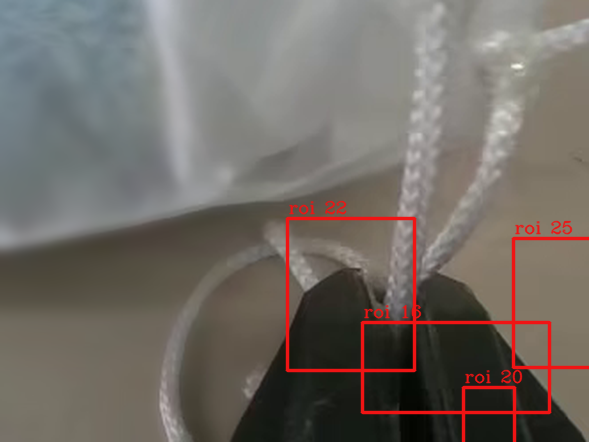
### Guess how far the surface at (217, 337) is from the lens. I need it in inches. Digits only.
4.3

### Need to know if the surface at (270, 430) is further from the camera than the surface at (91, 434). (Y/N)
N

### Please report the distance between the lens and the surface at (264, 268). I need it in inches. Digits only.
4.5

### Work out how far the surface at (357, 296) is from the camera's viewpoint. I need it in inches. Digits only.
3.1

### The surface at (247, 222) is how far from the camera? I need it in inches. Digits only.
4.5

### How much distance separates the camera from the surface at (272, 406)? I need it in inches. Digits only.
2.6

